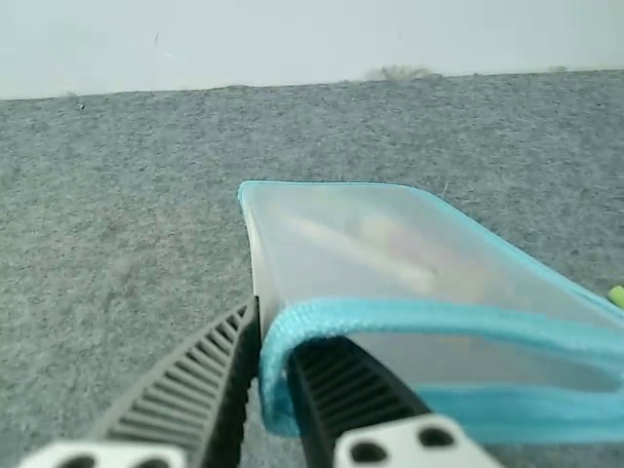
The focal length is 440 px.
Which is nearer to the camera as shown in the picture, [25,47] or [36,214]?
[36,214]

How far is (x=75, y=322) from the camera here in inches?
9.12

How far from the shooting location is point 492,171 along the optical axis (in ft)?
0.974

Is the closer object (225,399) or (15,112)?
(225,399)

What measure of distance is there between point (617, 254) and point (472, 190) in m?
0.088

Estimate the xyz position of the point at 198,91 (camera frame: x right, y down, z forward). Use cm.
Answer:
(-9.7, -12.6, 38.1)

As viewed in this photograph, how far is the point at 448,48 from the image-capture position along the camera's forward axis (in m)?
0.382

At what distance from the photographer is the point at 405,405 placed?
0.284 ft

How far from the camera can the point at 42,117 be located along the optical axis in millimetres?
375

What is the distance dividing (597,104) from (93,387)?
382 mm

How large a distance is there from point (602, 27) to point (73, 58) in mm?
463

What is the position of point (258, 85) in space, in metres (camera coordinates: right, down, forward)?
(-0.047, -0.137, 0.399)

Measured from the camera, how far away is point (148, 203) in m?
0.287

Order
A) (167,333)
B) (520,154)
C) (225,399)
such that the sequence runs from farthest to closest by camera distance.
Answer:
(520,154)
(167,333)
(225,399)

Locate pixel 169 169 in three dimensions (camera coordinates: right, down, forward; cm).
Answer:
(-10.0, -4.7, 31.0)

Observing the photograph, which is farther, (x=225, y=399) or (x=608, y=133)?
(x=608, y=133)

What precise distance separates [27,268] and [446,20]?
0.359m

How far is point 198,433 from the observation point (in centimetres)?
8.1

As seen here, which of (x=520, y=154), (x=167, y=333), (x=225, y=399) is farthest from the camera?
(x=520, y=154)

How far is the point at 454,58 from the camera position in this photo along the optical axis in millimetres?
387

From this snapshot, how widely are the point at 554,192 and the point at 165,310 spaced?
0.805 ft

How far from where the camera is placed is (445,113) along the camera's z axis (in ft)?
1.114

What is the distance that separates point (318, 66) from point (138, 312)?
26.5 centimetres
